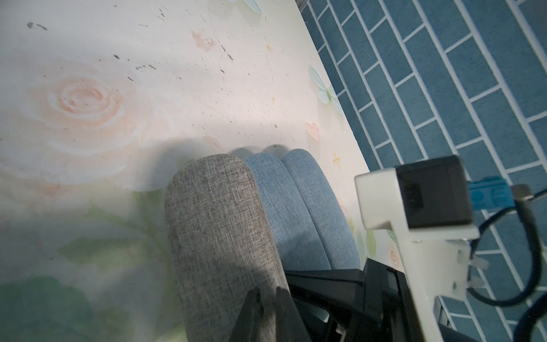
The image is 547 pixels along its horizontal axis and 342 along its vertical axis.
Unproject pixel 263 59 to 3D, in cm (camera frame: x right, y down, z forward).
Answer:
(-0.5, -17.7, 29.3)

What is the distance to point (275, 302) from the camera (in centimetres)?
8.7

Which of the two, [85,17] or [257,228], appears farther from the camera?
[85,17]

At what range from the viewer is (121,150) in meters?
0.14

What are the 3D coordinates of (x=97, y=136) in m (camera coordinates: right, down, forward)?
(-0.120, -0.031, 0.136)

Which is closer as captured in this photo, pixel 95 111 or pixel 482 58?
pixel 95 111

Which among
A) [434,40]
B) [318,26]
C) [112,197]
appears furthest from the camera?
[318,26]

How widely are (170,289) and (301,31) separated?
0.49m

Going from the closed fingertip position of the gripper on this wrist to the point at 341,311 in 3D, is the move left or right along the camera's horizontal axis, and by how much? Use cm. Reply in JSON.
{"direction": "right", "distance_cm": 4.3}

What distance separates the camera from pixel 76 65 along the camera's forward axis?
0.14 m

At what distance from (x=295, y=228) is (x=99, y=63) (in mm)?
203

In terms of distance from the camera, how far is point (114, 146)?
0.460 feet

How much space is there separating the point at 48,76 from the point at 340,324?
23.8 cm

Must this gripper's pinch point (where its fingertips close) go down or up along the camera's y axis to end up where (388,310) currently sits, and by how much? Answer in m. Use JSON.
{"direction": "down", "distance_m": 0.020}

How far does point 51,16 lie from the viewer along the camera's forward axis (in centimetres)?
14.1

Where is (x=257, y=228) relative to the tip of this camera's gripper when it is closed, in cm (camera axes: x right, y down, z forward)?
(-0.5, -2.9, 0.0)

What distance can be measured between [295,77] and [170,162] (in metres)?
0.27

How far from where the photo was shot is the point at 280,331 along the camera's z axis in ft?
0.23

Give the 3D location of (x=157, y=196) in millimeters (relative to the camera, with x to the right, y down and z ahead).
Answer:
(-84, 9, 147)

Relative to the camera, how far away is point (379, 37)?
40.6 cm

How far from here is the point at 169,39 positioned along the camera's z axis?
197 mm

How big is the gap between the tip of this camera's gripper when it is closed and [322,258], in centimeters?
10.3

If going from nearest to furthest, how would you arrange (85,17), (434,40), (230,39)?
(85,17) < (230,39) < (434,40)

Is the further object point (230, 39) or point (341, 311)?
point (230, 39)

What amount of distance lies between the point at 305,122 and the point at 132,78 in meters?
0.23

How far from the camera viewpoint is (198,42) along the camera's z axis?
0.723ft

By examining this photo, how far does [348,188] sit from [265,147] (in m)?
0.18
